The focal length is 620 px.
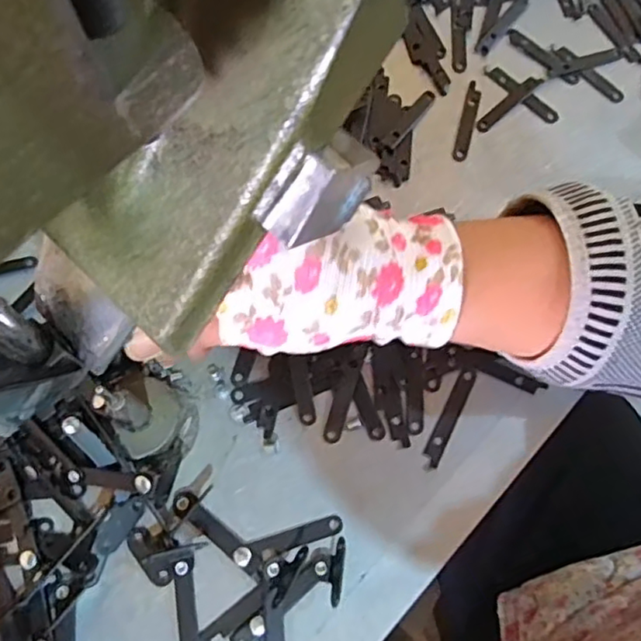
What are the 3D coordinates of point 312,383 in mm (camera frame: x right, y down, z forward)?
(-4, 32, 315)

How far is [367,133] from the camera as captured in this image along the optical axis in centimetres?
35.8

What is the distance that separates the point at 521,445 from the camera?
0.32 metres

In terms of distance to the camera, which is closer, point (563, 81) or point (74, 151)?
point (74, 151)

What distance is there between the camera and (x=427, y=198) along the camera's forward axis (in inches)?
13.80

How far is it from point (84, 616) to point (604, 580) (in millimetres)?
310

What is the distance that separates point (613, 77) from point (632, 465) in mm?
260

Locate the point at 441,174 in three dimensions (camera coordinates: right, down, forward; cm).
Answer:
(6.9, -8.3, 35.8)

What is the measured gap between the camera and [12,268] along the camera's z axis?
16.9cm

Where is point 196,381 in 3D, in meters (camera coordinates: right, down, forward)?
(-0.063, 0.031, 0.317)

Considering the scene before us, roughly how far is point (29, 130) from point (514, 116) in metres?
0.35

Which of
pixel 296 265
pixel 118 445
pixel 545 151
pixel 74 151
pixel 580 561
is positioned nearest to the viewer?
pixel 74 151

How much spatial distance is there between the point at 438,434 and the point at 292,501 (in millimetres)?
80

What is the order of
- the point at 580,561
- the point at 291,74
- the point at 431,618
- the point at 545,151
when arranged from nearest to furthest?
the point at 291,74 → the point at 545,151 → the point at 580,561 → the point at 431,618

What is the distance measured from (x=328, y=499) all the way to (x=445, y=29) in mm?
293

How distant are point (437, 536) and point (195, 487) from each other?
0.389 ft

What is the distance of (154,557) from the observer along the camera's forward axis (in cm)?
28.9

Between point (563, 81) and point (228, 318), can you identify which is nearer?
point (228, 318)

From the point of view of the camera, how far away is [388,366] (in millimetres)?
320

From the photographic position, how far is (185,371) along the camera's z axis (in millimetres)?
318

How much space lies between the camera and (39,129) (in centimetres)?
7.2

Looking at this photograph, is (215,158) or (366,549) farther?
(366,549)

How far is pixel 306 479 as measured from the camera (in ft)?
1.00
